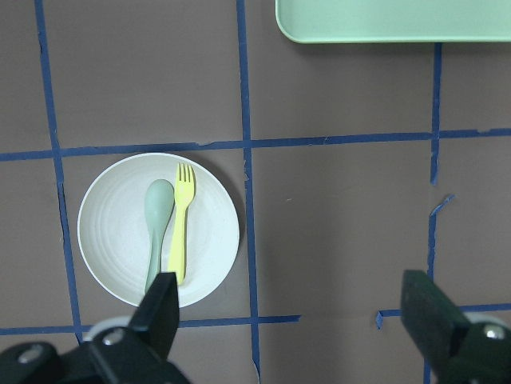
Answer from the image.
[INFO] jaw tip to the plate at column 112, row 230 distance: 37.6 cm
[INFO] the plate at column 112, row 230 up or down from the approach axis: down
